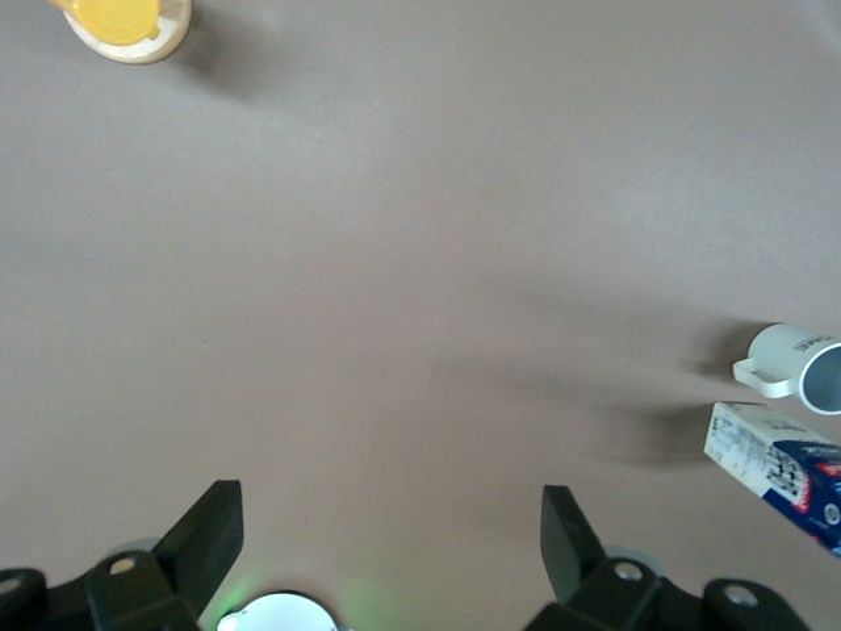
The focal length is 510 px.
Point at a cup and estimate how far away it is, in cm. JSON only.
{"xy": [793, 360], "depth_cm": 55.7}
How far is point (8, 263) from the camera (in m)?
0.594
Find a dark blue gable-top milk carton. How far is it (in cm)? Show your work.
Pixel: (786, 463)
Opposite edges: (763, 498), (813, 432)
Size in the image = √((813 − 763)² + (498 − 432)²) = 83 px
True size ≈ 9.1 cm
Depth = focal length × true size / size in the image = 510 × 9.1 / 83 = 55.9 cm
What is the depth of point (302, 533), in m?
0.686
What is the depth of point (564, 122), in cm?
56.6
